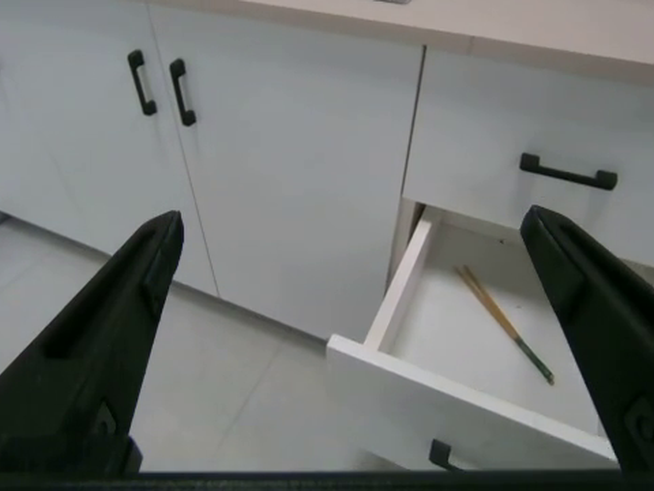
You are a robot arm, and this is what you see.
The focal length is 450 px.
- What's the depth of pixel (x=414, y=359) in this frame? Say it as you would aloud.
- six hundred fifty millimetres
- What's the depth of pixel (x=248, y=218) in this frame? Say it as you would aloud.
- seven hundred ninety millimetres
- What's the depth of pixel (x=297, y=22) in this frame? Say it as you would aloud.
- five hundred nineteen millimetres
